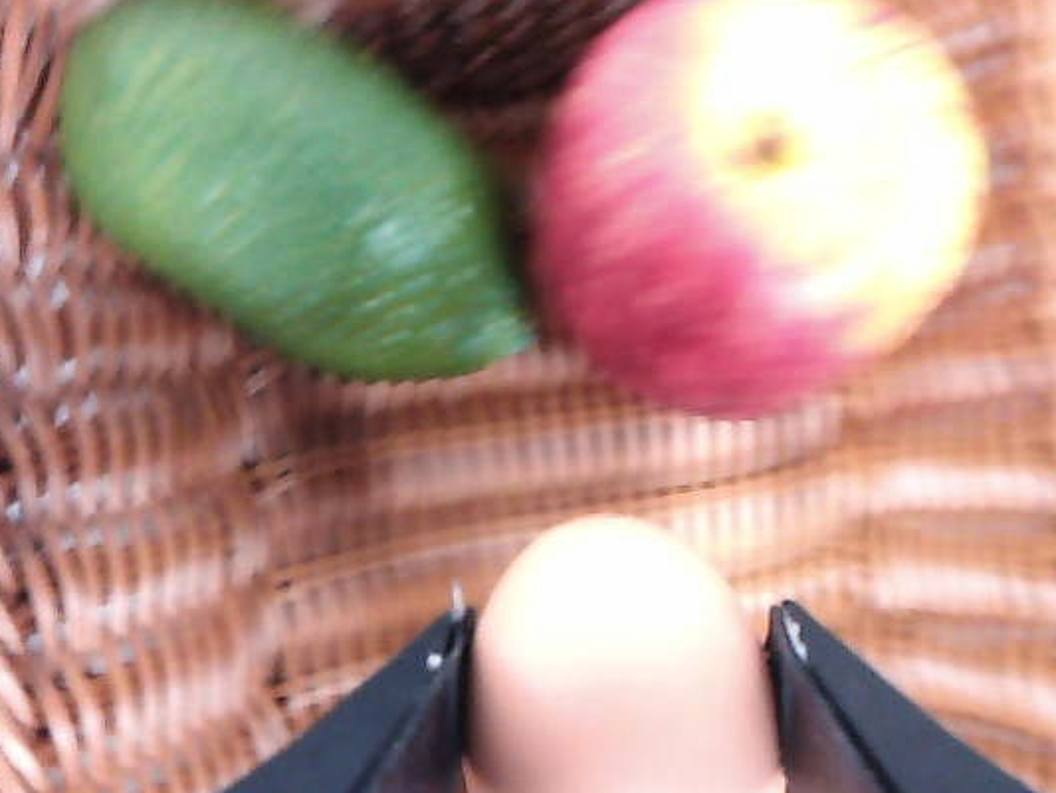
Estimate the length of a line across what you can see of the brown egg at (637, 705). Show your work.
Physical size ~ 3.9 cm
Opposite edges: (470, 705), (771, 705)
Apparent size = 771 - 470 = 301 px
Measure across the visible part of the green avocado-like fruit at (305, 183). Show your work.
Physical size ~ 4.7 cm
Opposite edges: (222, 312), (381, 68)
Apparent size = sqrt((381 - 222)**2 + (312 - 68)**2) = 291 px
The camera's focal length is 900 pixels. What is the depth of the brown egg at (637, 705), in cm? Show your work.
Distance = focal length * physical size / apparent size = 900 * 3.9 / 301 = 11.7 cm
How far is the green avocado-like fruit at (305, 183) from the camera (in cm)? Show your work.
Distance = focal length * physical size / apparent size = 900 * 4.7 / 291 = 14.5 cm
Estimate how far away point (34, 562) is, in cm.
14.1
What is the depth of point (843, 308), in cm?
13.4
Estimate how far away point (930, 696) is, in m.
0.194
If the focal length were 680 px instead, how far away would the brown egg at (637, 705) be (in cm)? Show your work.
Distance = focal length * physical size / apparent size = 680 * 3.9 / 301 = 8.8 cm
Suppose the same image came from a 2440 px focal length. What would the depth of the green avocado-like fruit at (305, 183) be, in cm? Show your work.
Distance = focal length * physical size / apparent size = 2440 * 4.7 / 291 = 39.4 cm
